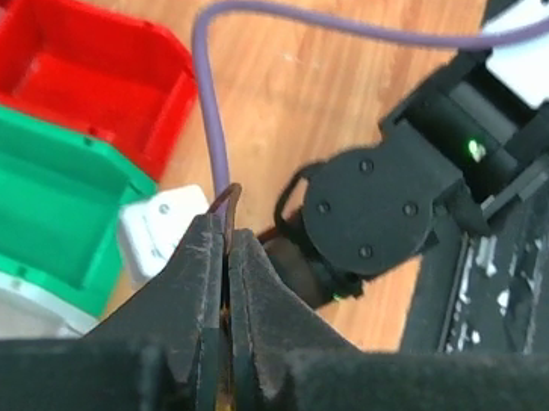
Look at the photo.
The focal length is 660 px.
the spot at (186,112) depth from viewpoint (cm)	57.5
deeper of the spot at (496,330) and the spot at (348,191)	spot at (496,330)
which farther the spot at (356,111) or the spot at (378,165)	spot at (356,111)
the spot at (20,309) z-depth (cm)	53.0
